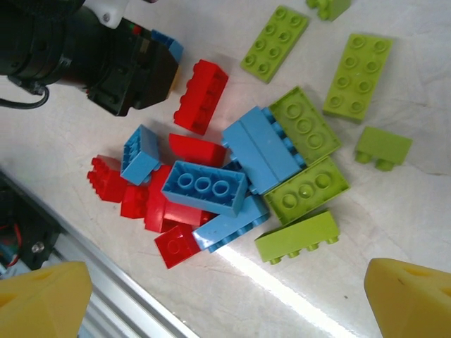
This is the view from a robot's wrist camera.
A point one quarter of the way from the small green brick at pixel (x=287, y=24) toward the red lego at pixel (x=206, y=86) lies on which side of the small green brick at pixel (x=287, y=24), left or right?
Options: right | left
left
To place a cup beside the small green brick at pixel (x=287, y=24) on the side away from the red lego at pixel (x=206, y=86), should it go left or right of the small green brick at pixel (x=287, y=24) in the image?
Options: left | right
right
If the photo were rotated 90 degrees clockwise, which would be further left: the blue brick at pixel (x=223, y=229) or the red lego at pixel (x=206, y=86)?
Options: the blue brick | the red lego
the blue brick
